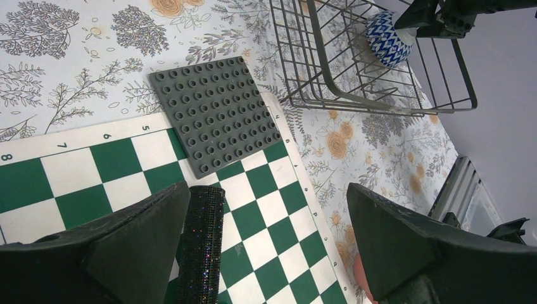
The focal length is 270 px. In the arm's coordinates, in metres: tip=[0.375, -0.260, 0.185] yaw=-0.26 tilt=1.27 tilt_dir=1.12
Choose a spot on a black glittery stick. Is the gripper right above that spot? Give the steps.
Black glittery stick: at (201, 240)
Spot straight below the gripper: (181, 218)
Error right in the image ≈ 0.012 m
Error up in the image ≈ -0.024 m
Image right, in the arm's axes = (cos(yaw), sin(yaw)) = (cos(-0.26), sin(-0.26)) = (0.966, -0.257)
Image up, in the arm's axes = (-sin(yaw), cos(yaw)) = (0.257, 0.966)
Move = error right × image right + error up × image up = 0.012 × (0.966, -0.257) + (-0.024) × (0.257, 0.966) = (0.005, -0.026) m
Goal = tip + move = (0.375, -0.260) + (0.005, -0.026) = (0.380, -0.286) m
Distance to move = √(0.005² + (-0.026)²) = 0.026 m
Lined up (within 0.02 m)? 0.026 ≥ 0.02, so no
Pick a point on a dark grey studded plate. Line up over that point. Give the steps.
Dark grey studded plate: at (215, 110)
Spot straight below the gripper: (181, 218)
Error right in the image ≈ 0.023 m
Error up in the image ≈ 0.127 m
Image right, in the arm's axes = (cos(yaw), sin(yaw)) = (cos(-0.26), sin(-0.26)) = (0.966, -0.257)
Image up, in the arm's axes = (-sin(yaw), cos(yaw)) = (0.257, 0.966)
Move = error right × image right + error up × image up = 0.023 × (0.966, -0.257) + 0.127 × (0.257, 0.966) = (0.055, 0.117) m
Goal = tip + move = (0.375, -0.260) + (0.055, 0.117) = (0.430, -0.143) m
Distance to move = √(0.055² + 0.117²) = 0.129 m
Lined up before moving (within 0.02 m)? 0.129 ≥ 0.02, so no
